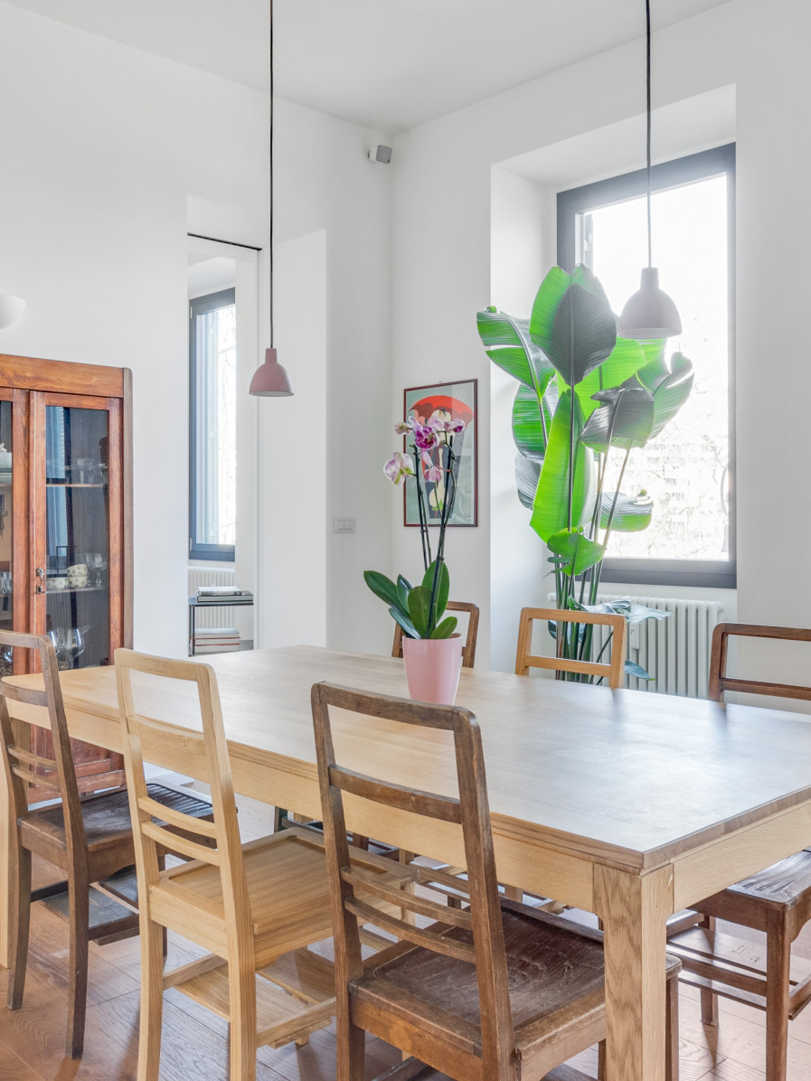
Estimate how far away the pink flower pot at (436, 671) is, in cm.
227.7
